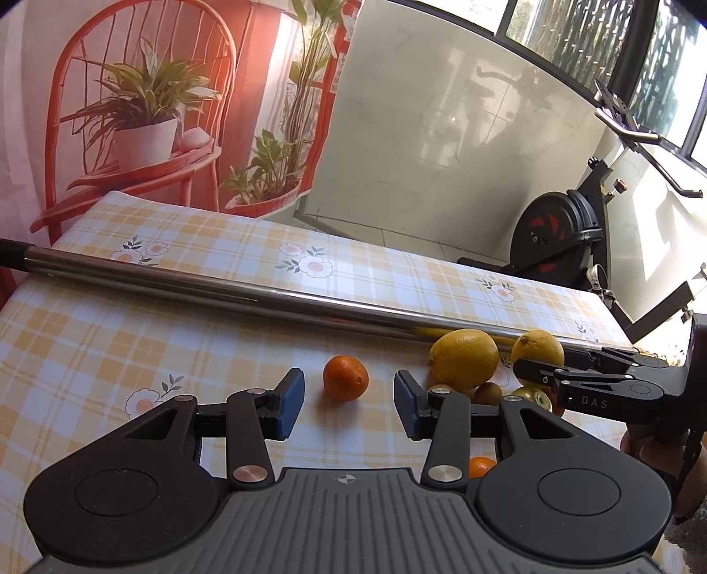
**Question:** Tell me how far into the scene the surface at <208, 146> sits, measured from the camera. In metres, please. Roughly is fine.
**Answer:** Looks like 0.62 m.

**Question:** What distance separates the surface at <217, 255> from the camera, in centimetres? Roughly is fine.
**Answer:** 34 cm.

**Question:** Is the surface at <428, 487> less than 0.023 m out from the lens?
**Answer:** No.

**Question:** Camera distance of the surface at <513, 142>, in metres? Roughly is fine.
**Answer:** 1.21 m, roughly.

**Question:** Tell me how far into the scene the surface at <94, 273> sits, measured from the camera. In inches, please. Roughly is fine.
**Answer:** I'd estimate 10 in.

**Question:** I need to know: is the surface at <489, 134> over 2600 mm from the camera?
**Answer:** No.

